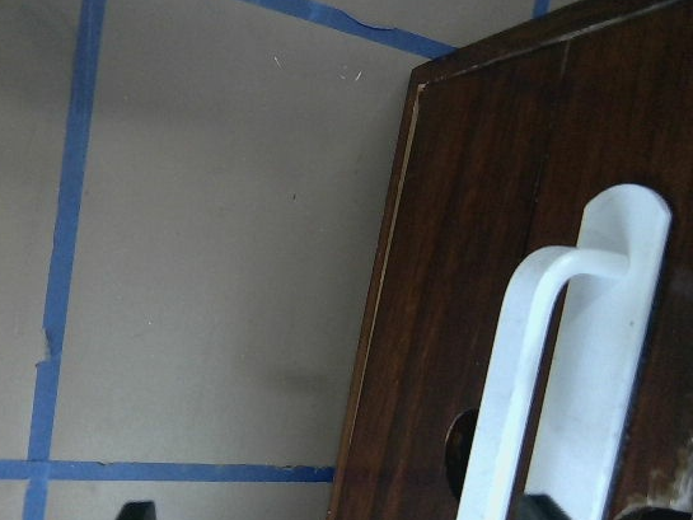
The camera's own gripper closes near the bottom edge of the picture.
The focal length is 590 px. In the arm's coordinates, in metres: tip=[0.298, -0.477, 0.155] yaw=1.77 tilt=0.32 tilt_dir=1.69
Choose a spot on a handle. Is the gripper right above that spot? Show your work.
Handle: pixel (614, 261)
Going straight down, the gripper lands at: (220, 370)
Offset right in the image: about 0.085 m
Offset up in the image: about 0.064 m
Image right, in the arm's axes = (cos(yaw), sin(yaw)) = (cos(1.77), sin(1.77)) = (-0.198, 0.980)
Image up, in the arm's axes = (-sin(yaw), cos(yaw)) = (-0.980, -0.198)
Move = offset right * image right + offset up * image up = 0.085 * (-0.198, 0.980) + 0.064 * (-0.980, -0.198) = (-0.080, 0.071) m
New position = tip + move = (0.298, -0.477) + (-0.080, 0.071) = (0.218, -0.406) m
Distance to move = sqrt((-0.080)^2 + 0.071^2) = 0.107 m
Lined up (within 0.02 m)? 0.107 >= 0.02, so no
